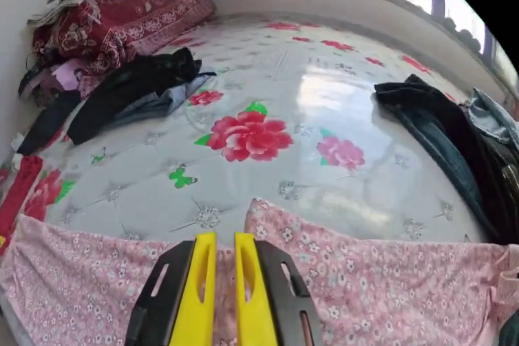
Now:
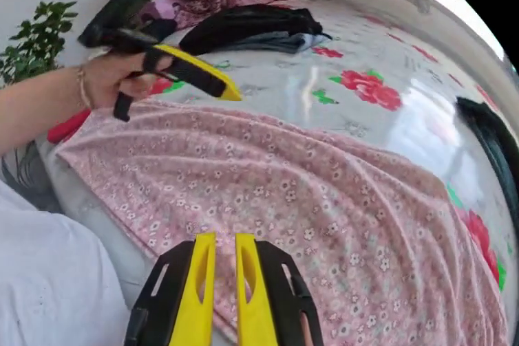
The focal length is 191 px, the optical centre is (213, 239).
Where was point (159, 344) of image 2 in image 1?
on the gripper
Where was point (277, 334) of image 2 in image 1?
on the gripper
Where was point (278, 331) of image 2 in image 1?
on the gripper
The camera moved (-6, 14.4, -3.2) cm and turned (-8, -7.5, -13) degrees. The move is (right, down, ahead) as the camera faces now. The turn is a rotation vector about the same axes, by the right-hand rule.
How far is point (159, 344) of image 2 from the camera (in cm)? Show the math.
Match in image 1: it moves with the camera, so can't triangulate
Depth by eye ≈ 6.0 cm
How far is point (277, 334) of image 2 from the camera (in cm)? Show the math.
Match in image 1: it moves with the camera, so can't triangulate
Depth by eye ≈ 6.3 cm
